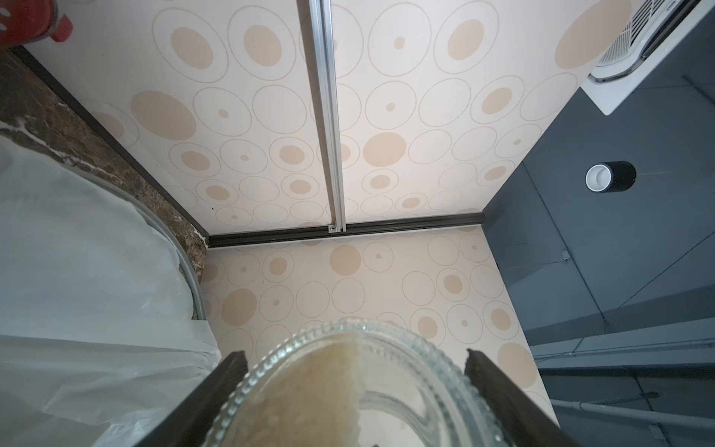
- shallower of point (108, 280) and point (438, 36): point (108, 280)
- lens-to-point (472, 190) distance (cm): 79.1
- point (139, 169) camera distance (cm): 55.3
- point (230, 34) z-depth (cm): 38.8
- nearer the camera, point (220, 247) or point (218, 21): point (218, 21)
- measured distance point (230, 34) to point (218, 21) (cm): 2.0
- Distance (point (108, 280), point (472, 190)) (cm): 83.4
